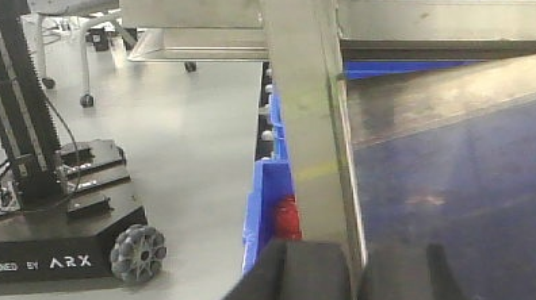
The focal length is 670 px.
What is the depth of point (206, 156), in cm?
233.8
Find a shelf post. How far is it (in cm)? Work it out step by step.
Pixel: (303, 69)
Edge pixels: (270, 62), (340, 52)
Apparent span = sqrt((340 - 270)**2 + (62 - 52)**2) = 71 px
True span ~ 6.0 cm
Depth = focal length * true span / apparent span = 670 * 6.0 / 71 = 56.6 cm
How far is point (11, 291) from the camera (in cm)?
171.3
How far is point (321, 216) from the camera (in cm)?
59.4
